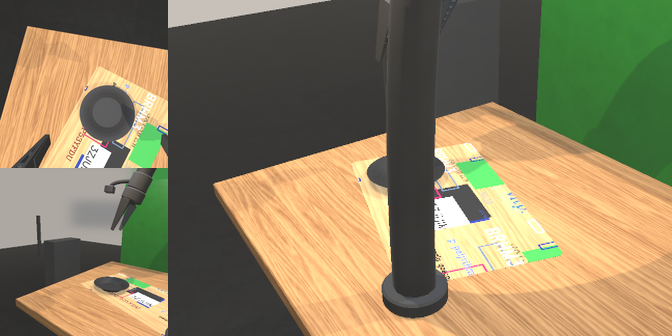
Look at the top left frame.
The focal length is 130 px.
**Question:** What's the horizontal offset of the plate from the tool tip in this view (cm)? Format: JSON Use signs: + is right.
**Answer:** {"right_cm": 0.8}

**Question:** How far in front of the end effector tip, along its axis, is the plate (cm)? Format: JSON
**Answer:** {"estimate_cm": 21.5}

